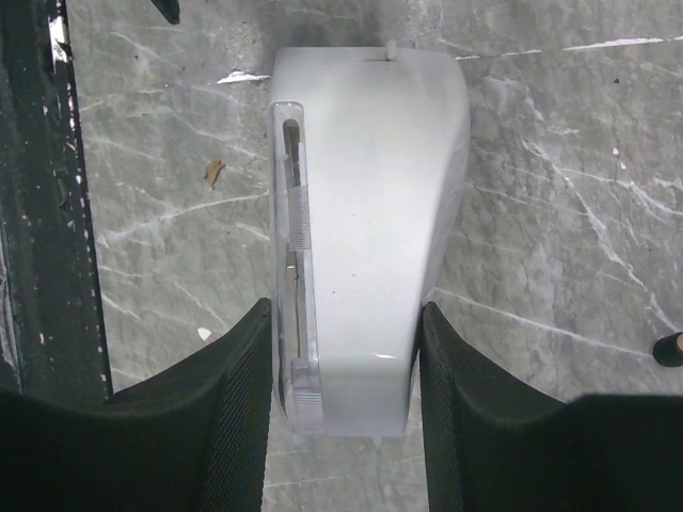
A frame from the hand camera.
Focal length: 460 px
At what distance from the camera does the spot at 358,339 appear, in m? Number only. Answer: 0.126
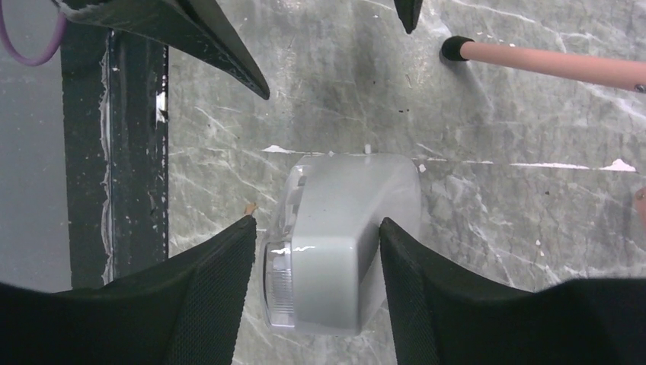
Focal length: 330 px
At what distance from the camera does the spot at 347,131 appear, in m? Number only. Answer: 0.309
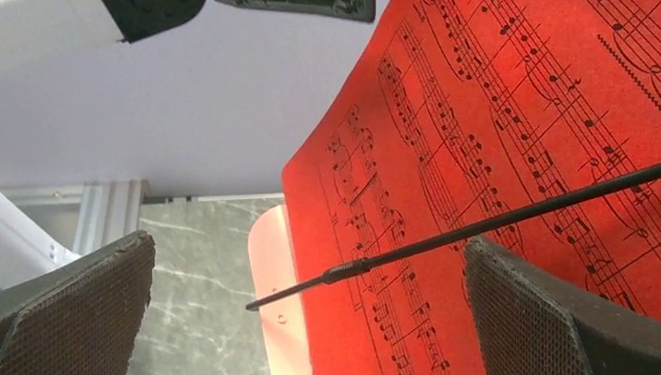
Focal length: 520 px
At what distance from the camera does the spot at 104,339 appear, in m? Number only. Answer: 0.117
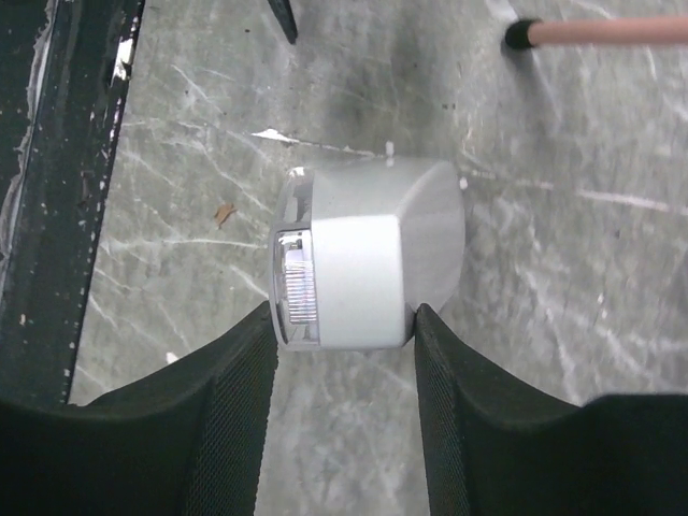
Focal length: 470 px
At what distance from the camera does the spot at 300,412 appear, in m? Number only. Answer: 0.334
